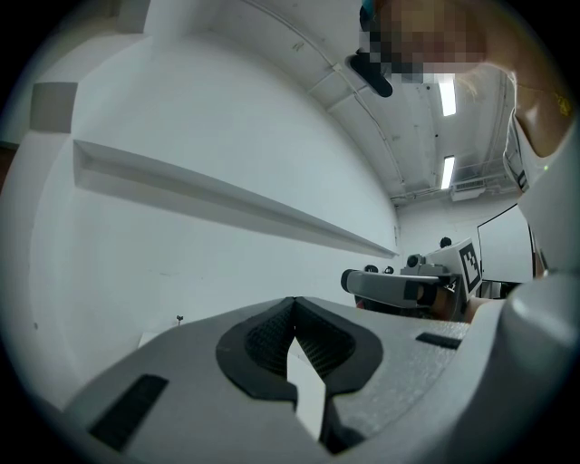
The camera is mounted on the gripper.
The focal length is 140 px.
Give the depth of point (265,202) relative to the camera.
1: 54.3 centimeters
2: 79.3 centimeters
2: 79.3 centimeters
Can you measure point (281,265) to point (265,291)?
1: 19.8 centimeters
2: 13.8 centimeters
1: 19.8 centimeters
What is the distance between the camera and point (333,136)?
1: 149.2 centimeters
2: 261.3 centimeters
1: 149.2 centimeters
